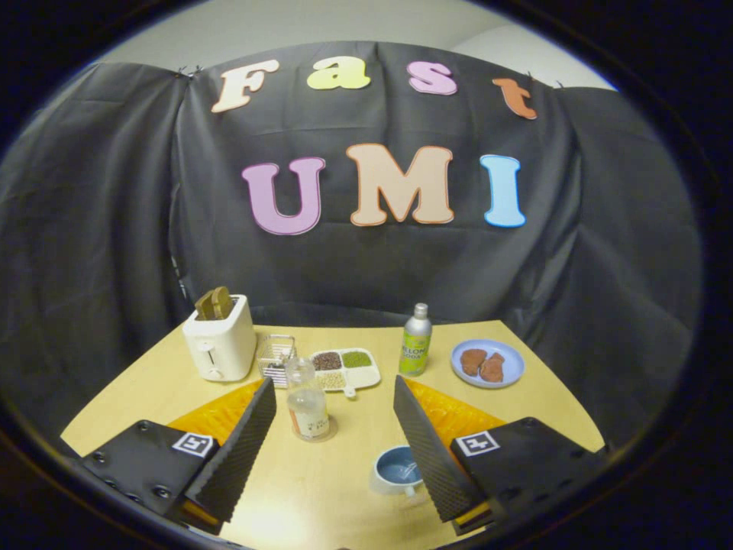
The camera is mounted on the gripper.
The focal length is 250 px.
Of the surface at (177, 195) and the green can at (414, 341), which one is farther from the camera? The surface at (177, 195)
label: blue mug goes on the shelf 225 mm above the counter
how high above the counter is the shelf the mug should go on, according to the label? the label says the shelf is 225 mm above the counter.
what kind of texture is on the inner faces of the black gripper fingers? fine ridged, bumpy texture
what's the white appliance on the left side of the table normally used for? toasting bread
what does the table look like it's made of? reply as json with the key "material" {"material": "wood"}
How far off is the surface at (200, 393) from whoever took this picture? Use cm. 41.3cm
